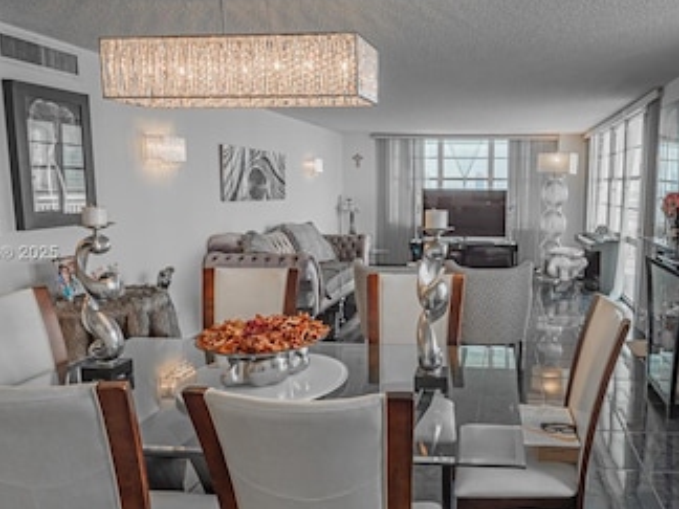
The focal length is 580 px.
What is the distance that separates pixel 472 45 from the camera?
3.63 metres

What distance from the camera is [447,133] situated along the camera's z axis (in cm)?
935

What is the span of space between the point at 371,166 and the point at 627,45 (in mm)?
6779

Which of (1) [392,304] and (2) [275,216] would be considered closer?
(1) [392,304]

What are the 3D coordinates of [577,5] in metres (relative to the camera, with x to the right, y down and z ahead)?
(1.19, -1.25, 2.71)

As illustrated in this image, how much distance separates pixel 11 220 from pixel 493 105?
14.9 ft

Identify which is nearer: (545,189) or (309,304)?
(309,304)

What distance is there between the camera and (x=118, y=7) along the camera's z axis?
3.32 metres

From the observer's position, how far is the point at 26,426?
1.46m

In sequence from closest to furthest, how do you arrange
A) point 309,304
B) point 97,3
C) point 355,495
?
1. point 355,495
2. point 97,3
3. point 309,304

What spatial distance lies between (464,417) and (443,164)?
839cm

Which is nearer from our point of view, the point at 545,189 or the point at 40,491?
the point at 40,491

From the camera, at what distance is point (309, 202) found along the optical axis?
8.67 meters

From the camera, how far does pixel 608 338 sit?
1.84 meters

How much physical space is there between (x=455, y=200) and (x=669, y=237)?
597 cm

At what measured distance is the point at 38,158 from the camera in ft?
13.1

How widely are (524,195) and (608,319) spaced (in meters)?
8.02

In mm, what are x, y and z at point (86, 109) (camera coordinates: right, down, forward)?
(-1636, -983, 4386)

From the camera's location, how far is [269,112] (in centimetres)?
718

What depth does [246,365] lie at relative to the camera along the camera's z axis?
2.15 m

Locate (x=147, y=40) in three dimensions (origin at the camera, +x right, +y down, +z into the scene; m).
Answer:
(-0.68, -0.80, 2.38)

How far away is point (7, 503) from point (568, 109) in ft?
20.8

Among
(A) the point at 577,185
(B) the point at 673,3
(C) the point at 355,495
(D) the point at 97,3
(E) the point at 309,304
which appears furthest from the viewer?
(A) the point at 577,185
